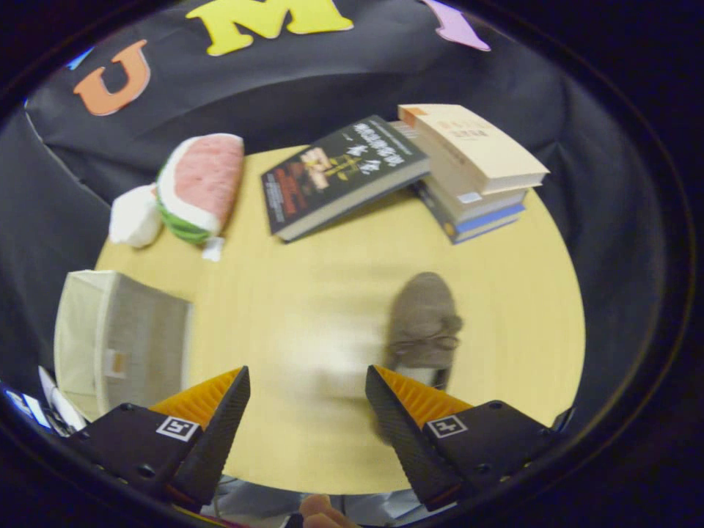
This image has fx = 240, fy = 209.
| the round wooden table at column 309, row 292 z distance from camera (inches) | 13.0 |
| shallower of the cream storage box at column 120, row 340 and the dark book at column 341, row 176 | cream storage box |
| distance from camera to the watermelon-slice plush at column 199, row 187 (inches) | 12.6 |
| the spot at column 470, row 172 camera depth (inches) | 11.2 |
| foreground pick, the spot at column 469, row 295 vs the spot at column 243, row 193 | spot at column 469, row 295 |
| the spot at column 140, row 383/the spot at column 512, row 324 farther from lens | spot at column 512, row 324 |
| camera depth of the spot at column 474, row 368 (inches) | 10.0 |
| Distance (the round wooden table at column 309, row 292, the dark book at column 341, row 176) (inches) | 8.0 |
